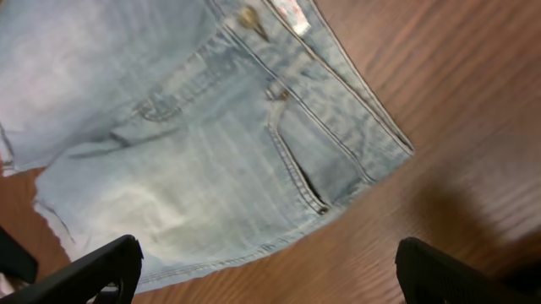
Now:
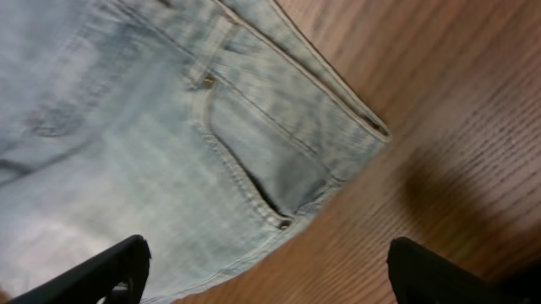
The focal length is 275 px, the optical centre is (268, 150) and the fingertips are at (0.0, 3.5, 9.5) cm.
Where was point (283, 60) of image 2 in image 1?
[344, 87]
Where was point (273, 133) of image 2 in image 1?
[326, 138]
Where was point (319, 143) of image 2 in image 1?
[361, 149]
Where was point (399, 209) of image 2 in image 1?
[413, 212]
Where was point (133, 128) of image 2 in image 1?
[217, 123]
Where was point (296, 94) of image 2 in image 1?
[349, 112]
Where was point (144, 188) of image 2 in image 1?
[213, 170]
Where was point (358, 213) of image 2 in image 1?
[380, 211]
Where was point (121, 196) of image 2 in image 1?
[193, 174]
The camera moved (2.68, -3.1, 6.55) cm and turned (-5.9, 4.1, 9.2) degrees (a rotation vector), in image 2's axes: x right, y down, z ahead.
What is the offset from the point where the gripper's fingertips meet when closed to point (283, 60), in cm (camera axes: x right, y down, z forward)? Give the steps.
Match in image 1: (344, 87)
Lens distortion: small
Without the rotation = (344, 87) rotated by (5.9, -4.1, -9.2) degrees = (312, 48)
Disparity in x = 312 - 283 = 29 px
Pixels from centre = 312 - 268 = 44 px
Depth = (focal length * move right - pixels from centre * move ahead) / disparity = (275 * 2.68 - 44 * 6.55) / 29 = (737 - 288.2) / 29 = 448.8 / 29 = 15.5 cm
Right of the camera = (x - centre x) * depth / focal length = (283 - 268) * 15.5 / 275 = 0.8 cm
Down from the camera = (y - centre y) * depth / focal length = (60 - 150) * 15.5 / 275 = -5.1 cm
Offset = (right, down, depth) - fingertips = (0.8, -5.1, 15.5) - (0.0, 3.5, 9.5) = (0.8, -8.6, 6.0) cm
Between the fingers? no
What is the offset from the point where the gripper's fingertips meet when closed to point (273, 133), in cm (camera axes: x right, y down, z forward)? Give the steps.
Match in image 1: (326, 138)
Lens distortion: small
Without the rotation = (326, 138) rotated by (5.9, -4.1, -9.2) degrees = (301, 102)
Disparity in y = 102 - 133 = -31 px
Pixels from centre = 102 - 150 = -48 px
Depth = (focal length * move down - pixels from centre * move ahead) / disparity = (275 * (-3.1) - (-48) * 6.55) / (-31) = (-852.5 - (-314.4)) / (-31) = -538.1 / (-31) = 17.4 cm
Right of the camera = (x - centre x) * depth / focal length = (273 - 268) * 17.4 / 275 = 0.3 cm
Down from the camera = (y - centre y) * depth / focal length = (133 - 150) * 17.4 / 275 = -1.1 cm
Offset = (right, down, depth) - fingertips = (0.3, -1.1, 17.4) - (0.0, 3.5, 9.5) = (0.3, -4.6, 7.9) cm
Between the fingers? no
